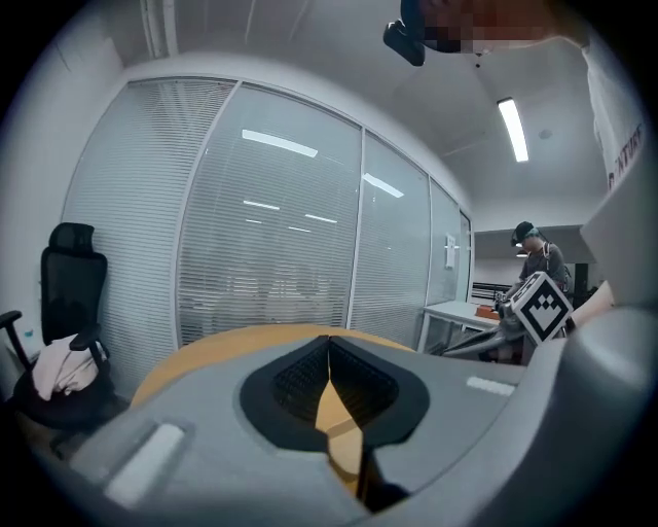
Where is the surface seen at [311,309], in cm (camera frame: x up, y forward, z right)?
(-31.9, 99.1, -12.0)

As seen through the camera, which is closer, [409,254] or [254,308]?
[254,308]

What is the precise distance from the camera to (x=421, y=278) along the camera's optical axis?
158.3cm

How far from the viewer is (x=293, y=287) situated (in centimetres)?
93.7

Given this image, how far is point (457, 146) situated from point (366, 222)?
107.17 inches

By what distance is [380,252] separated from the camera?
4.151 feet

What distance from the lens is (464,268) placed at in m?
2.43

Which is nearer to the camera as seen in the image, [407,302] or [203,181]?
[203,181]

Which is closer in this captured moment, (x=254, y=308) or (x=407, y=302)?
(x=254, y=308)

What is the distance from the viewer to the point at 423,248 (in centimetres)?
159.0

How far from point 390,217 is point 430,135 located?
2.02m

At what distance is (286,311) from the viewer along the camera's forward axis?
3.005ft

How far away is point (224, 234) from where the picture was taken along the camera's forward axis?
29.64 inches

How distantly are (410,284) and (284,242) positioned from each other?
4.263 feet

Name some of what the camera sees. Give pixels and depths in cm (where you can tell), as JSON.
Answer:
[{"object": "person", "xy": [534, 257]}, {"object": "tabletop", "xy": [247, 339], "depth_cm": 61.1}]

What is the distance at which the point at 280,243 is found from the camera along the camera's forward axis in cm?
89.8

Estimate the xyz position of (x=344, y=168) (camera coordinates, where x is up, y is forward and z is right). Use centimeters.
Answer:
(71.9, 109.7, 12.1)

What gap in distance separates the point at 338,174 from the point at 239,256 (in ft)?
2.93
